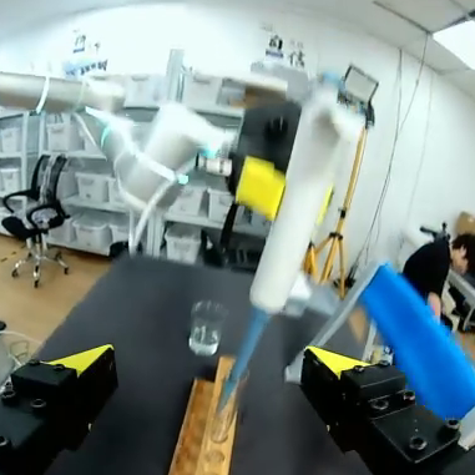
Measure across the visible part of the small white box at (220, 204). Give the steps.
Real span ≈ 22.9 cm
Edges: (220, 190), (220, 221)
Span in pixels = 221 - 190 = 31 px
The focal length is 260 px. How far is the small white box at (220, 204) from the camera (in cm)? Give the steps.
Distance from the camera = focal length * real span / span in pixels = 260 * 22.9 / 31 = 192.1 cm
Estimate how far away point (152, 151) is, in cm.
35.6
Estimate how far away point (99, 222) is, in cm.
213.7
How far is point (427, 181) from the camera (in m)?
2.009
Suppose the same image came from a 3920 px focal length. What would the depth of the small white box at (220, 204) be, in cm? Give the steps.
Distance from the camera = focal length * real span / span in pixels = 3920 * 22.9 / 31 = 2895.7 cm
